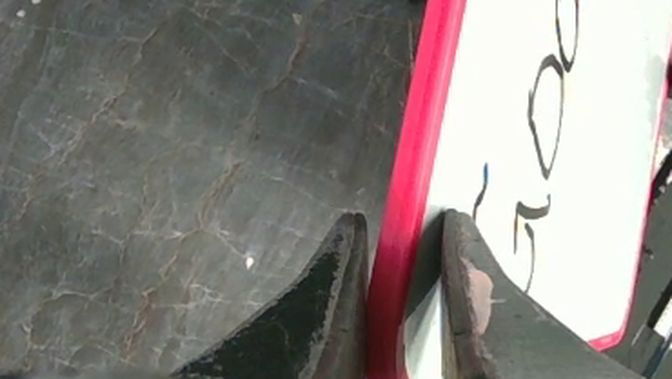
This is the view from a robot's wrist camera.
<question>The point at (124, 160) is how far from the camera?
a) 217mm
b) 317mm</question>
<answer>b</answer>
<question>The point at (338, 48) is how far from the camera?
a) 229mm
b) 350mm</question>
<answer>b</answer>
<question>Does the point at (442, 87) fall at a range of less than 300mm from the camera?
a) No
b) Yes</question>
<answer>b</answer>
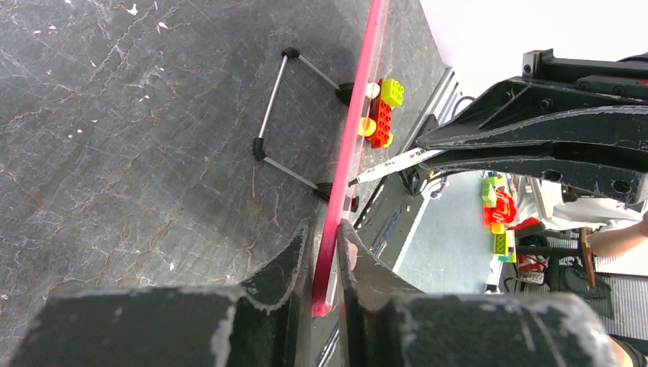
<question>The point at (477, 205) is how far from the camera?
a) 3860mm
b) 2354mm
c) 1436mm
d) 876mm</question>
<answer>d</answer>
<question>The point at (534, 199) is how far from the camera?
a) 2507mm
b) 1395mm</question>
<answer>b</answer>
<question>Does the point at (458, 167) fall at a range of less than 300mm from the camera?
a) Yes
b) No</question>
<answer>a</answer>
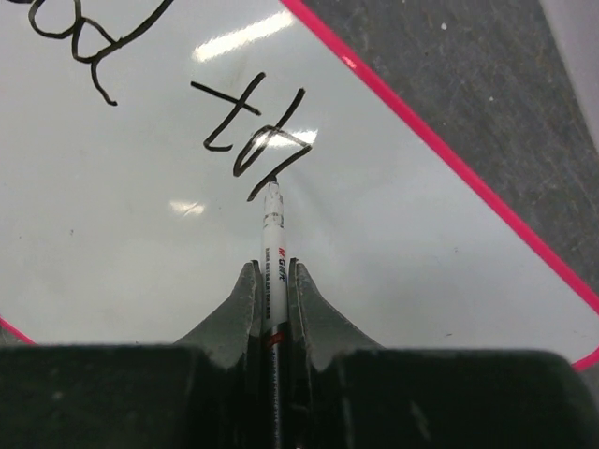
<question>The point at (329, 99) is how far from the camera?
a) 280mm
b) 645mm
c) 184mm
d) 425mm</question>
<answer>c</answer>
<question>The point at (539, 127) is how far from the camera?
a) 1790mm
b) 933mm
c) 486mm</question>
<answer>c</answer>
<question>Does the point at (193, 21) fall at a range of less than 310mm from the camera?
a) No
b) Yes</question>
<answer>b</answer>
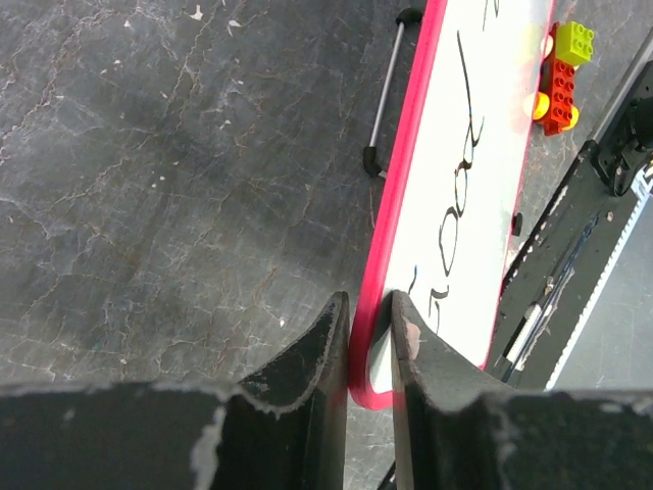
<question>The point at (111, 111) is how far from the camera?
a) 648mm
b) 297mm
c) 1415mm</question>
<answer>b</answer>
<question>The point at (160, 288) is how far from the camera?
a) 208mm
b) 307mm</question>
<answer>b</answer>
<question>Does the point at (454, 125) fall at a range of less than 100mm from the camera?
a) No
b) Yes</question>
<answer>a</answer>
